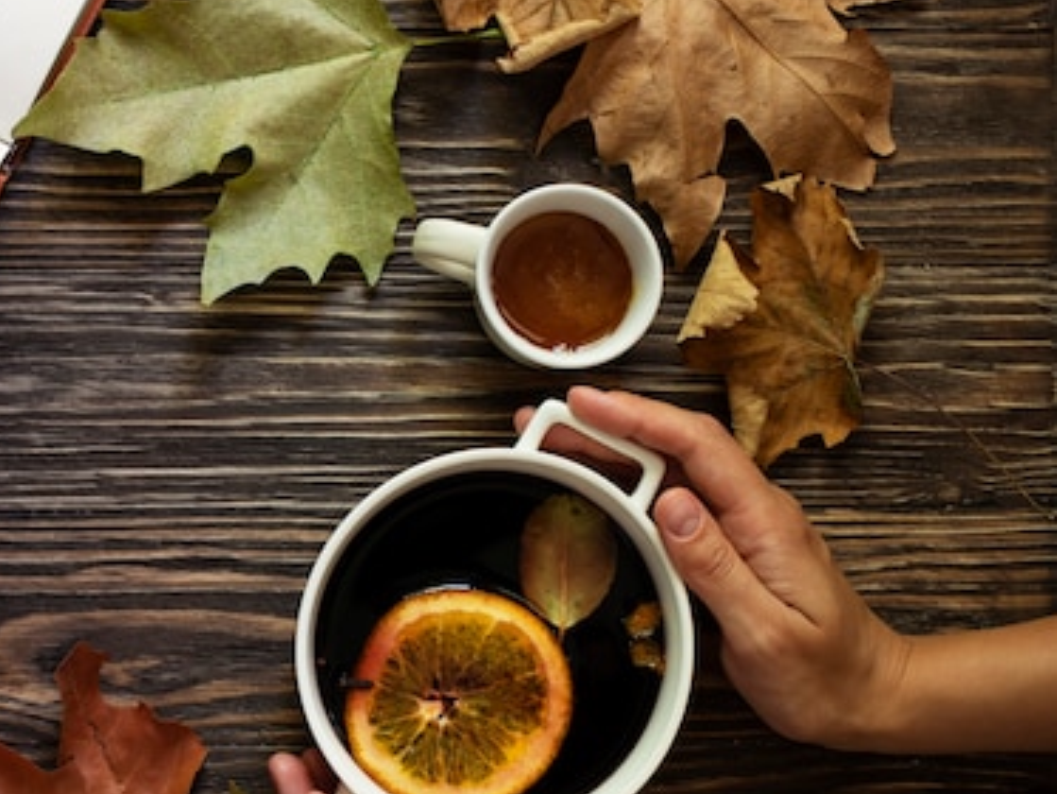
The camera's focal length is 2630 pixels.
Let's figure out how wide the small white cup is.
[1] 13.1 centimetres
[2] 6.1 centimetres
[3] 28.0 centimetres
[2]
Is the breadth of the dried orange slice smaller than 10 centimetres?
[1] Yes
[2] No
[1]
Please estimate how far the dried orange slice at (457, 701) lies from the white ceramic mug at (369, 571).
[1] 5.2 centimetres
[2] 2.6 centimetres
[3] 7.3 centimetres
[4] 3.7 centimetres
[1]
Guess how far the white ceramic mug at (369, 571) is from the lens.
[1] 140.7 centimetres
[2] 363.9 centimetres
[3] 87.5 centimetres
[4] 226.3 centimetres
[3]
